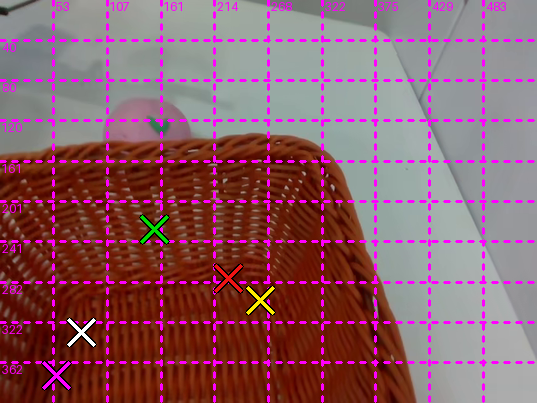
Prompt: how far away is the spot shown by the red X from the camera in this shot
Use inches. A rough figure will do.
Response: 15 in

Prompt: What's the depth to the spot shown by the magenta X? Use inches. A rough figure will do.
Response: 13 in

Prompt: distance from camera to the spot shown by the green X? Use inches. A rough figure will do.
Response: 14 in

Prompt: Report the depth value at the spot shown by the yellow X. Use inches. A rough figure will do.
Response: 15 in

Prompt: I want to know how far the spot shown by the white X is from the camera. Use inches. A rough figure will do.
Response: 13 in

